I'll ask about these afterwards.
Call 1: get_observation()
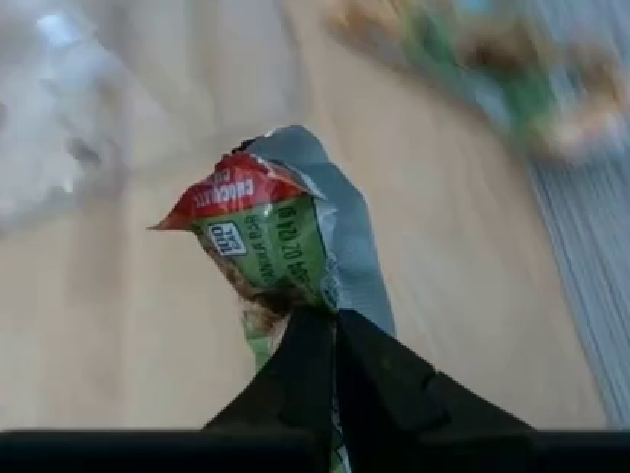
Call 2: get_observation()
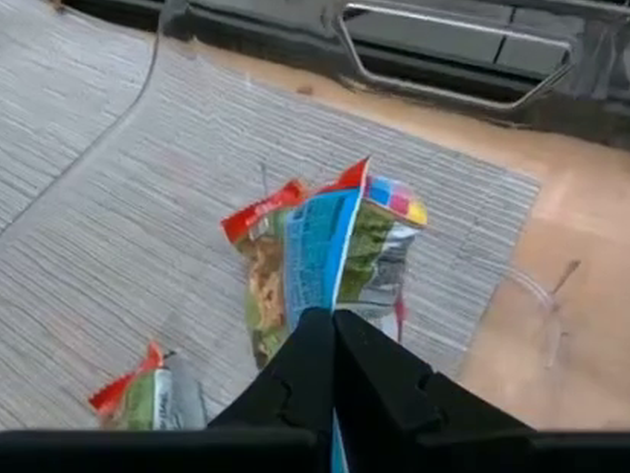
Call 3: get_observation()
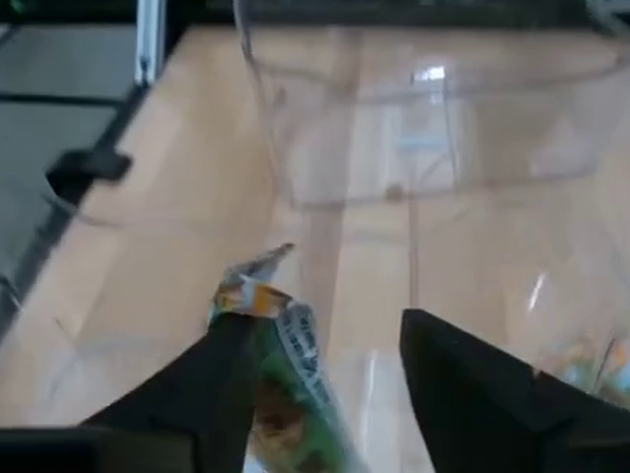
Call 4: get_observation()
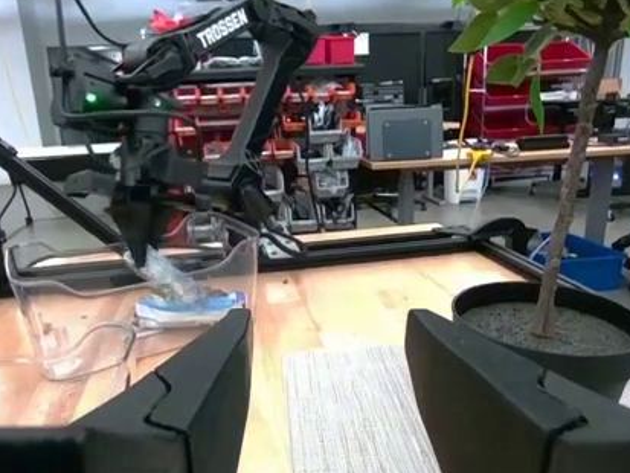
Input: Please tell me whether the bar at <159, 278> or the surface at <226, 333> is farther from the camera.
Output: the bar at <159, 278>
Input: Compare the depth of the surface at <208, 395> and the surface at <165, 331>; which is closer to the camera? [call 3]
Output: the surface at <208, 395>
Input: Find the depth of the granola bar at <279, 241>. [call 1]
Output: about 97 millimetres
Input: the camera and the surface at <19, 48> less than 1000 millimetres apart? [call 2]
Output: yes
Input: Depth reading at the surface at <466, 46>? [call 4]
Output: about 297 millimetres
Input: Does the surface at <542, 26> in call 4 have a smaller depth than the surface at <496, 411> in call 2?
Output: no
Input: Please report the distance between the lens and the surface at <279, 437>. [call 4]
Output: about 381 millimetres
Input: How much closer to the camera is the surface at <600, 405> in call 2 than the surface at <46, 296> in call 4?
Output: 364 millimetres
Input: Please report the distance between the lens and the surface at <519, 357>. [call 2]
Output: about 205 millimetres
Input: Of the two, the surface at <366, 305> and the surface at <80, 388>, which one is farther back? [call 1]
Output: the surface at <80, 388>
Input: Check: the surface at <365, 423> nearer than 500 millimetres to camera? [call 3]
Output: yes
